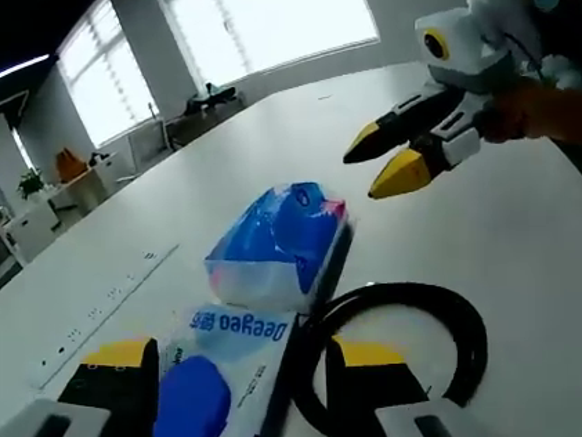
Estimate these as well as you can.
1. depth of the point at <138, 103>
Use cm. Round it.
305 cm
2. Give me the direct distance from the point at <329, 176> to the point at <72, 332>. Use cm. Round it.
43 cm
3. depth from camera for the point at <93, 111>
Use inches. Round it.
136 in
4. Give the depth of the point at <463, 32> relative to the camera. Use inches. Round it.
6 in
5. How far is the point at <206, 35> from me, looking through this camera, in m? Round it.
2.26 m
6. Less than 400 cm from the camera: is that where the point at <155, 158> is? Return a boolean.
True
